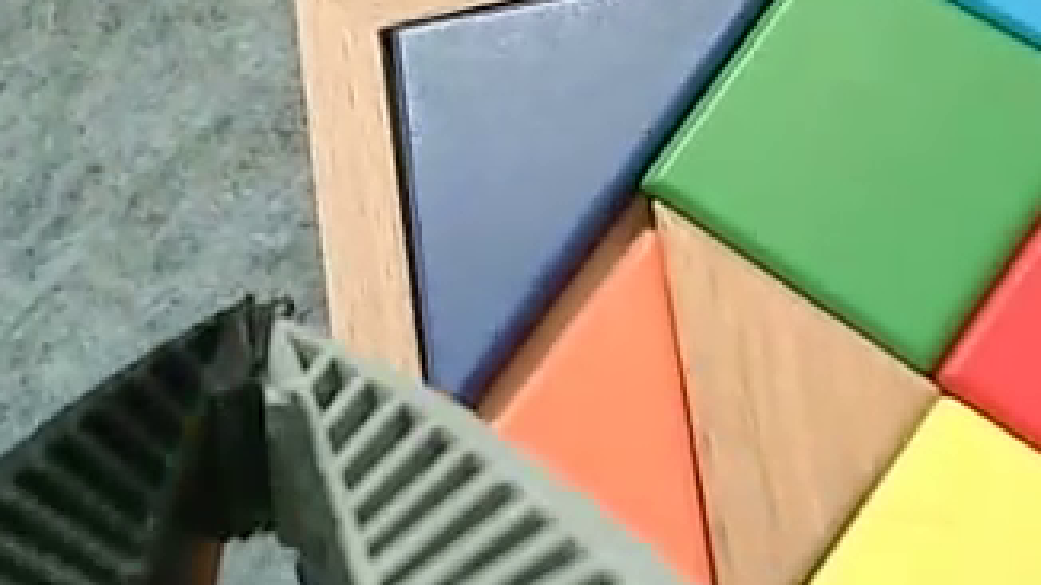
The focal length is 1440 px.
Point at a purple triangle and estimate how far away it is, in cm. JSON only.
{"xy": [534, 116], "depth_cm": 16.6}
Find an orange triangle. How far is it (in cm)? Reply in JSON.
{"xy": [608, 423], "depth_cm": 15.3}
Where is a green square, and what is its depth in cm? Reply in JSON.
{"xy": [895, 145], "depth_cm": 15.3}
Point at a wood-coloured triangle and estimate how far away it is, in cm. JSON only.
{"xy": [787, 394], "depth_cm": 14.9}
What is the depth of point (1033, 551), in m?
0.138
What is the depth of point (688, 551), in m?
0.147
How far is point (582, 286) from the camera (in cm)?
15.9
